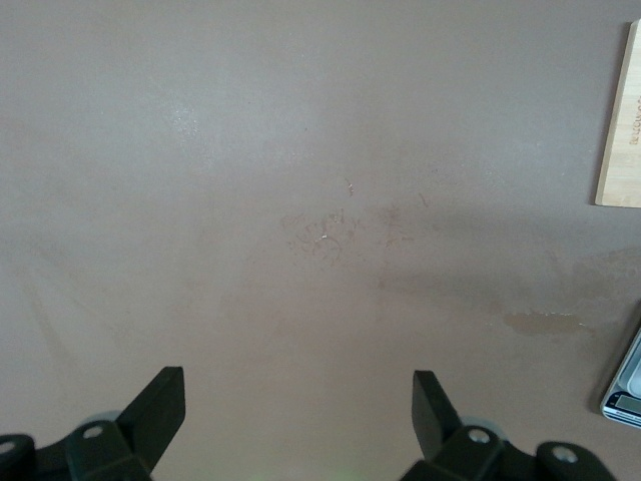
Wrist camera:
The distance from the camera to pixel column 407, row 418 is 63.7 centimetres.
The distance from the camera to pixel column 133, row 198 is 58.8 centimetres.
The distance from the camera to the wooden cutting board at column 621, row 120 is 52.0 centimetres.
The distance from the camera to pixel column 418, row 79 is 53.3 centimetres.
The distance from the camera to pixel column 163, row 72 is 54.8 centimetres.
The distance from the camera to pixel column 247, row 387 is 64.2 centimetres.
